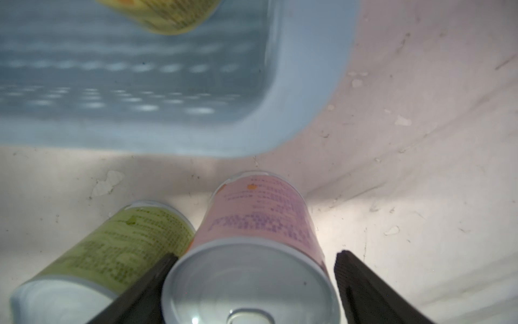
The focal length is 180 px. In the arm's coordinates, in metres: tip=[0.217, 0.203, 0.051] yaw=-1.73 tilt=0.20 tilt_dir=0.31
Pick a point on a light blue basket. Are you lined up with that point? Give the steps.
Light blue basket: at (177, 83)
Where the gripper would land: (257, 261)
Gap right in the picture ~ -0.051 m
Gap up in the picture ~ 0.084 m
Picture right, in the arm's axes = (cos(yaw), sin(yaw)) = (cos(-1.73), sin(-1.73)) = (-0.159, -0.987)
Picture up, in the arm's axes = (-sin(yaw), cos(yaw)) = (0.987, -0.159)
Move = gap right * picture right + gap up * picture up = -0.051 * (-0.159, -0.987) + 0.084 * (0.987, -0.159) = (0.091, 0.037) m
Target = tip + move = (0.217, 0.203) + (0.091, 0.037) = (0.308, 0.240) m
Length of the move = sqrt(0.091**2 + 0.037**2) = 0.098 m
Lined up (within 0.02 m)? 0.098 >= 0.02, so no
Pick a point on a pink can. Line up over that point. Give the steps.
Pink can: at (251, 272)
Where the gripper would land: (257, 261)
Gap right in the picture ~ 0.000 m
Gap up in the picture ~ 0.019 m (measured parallel to the ground, though from here the point appears below the landing spot)
Picture right, in the arm's axes = (cos(yaw), sin(yaw)) = (cos(-1.73), sin(-1.73)) = (-0.159, -0.987)
Picture up, in the arm's axes = (-sin(yaw), cos(yaw)) = (0.987, -0.159)
Move = gap right * picture right + gap up * picture up = 0.000 * (-0.159, -0.987) + 0.019 * (0.987, -0.159) = (0.019, -0.003) m
Target = tip + move = (0.217, 0.203) + (0.019, -0.003) = (0.236, 0.200) m
Length of the move = sqrt(0.019**2 + (-0.003)**2) = 0.019 m
Lined up before moving (within 0.02 m)? 0.019 < 0.02, so yes
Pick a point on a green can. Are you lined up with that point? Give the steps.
Green can: at (74, 288)
Where the gripper would land: (257, 261)
Gap right in the picture ~ -0.077 m
Gap up in the picture ~ 0.003 m
Picture right, in the arm's axes = (cos(yaw), sin(yaw)) = (cos(-1.73), sin(-1.73)) = (-0.159, -0.987)
Picture up, in the arm's axes = (-sin(yaw), cos(yaw)) = (0.987, -0.159)
Move = gap right * picture right + gap up * picture up = -0.077 * (-0.159, -0.987) + 0.003 * (0.987, -0.159) = (0.015, 0.076) m
Target = tip + move = (0.217, 0.203) + (0.015, 0.076) = (0.232, 0.279) m
Length of the move = sqrt(0.015**2 + 0.076**2) = 0.077 m
Lined up (within 0.02 m)? 0.077 >= 0.02, so no
